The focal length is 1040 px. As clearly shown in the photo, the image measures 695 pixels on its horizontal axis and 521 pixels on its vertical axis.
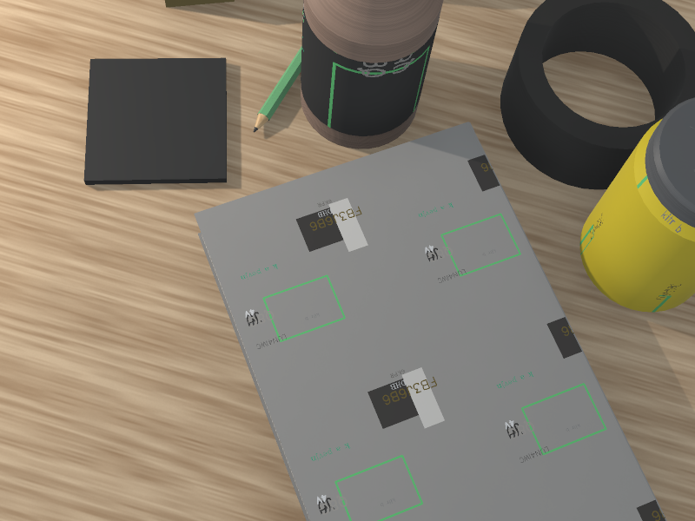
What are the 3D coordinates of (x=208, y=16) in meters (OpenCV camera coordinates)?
(-0.080, -0.140, 0.594)

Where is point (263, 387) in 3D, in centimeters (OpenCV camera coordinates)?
(-4.0, 6.0, 48.9)

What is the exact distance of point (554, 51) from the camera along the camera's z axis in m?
0.592

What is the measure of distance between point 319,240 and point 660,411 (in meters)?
0.193

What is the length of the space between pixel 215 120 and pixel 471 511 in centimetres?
24.8

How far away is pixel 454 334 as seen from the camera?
1.656 feet

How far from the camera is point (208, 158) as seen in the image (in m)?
0.556

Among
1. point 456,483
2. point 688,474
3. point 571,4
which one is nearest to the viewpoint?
point 456,483

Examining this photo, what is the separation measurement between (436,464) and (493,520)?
0.116 feet

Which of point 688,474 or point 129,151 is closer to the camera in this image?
point 688,474

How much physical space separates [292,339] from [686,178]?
195 mm

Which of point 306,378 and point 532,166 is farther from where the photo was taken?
point 532,166

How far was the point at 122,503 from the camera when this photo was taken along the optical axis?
0.492 metres

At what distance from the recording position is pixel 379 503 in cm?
47.3

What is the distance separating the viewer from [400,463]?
0.480m

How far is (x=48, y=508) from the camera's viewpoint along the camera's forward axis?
0.490 meters

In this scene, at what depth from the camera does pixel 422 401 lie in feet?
1.613
